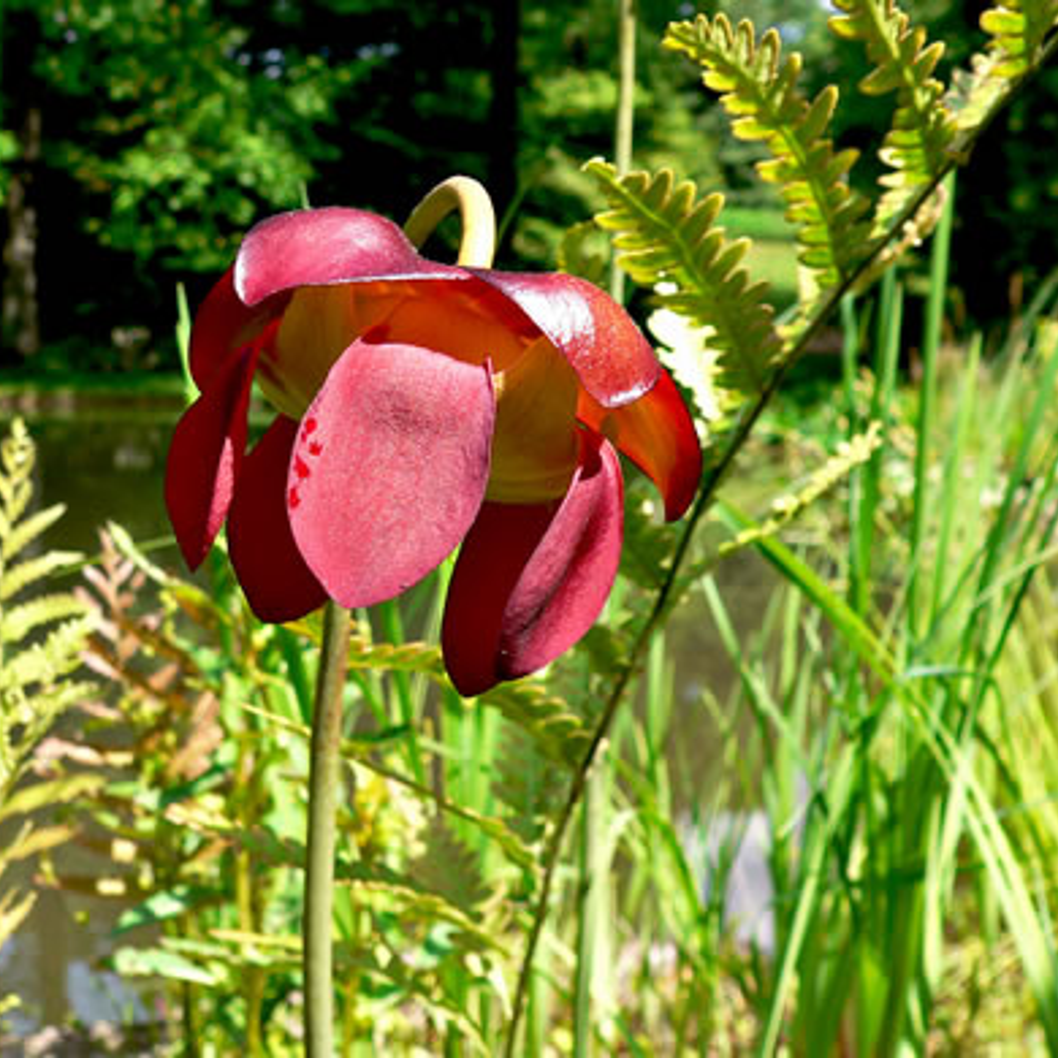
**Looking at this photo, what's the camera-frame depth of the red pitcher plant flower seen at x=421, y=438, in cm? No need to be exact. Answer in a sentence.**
From where the picture was taken, the red pitcher plant flower seen at x=421, y=438 is about 20 cm away.

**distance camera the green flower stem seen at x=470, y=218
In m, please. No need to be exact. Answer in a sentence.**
From where the picture was taken, the green flower stem seen at x=470, y=218 is about 0.22 m away.

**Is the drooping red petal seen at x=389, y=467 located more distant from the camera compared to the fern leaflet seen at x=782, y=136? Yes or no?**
no

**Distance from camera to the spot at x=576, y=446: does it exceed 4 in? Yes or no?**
yes

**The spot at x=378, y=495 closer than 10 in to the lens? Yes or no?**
yes

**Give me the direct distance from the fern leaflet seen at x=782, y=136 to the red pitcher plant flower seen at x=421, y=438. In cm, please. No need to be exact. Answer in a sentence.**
From the fern leaflet seen at x=782, y=136 to the red pitcher plant flower seen at x=421, y=438 it is 7 cm.

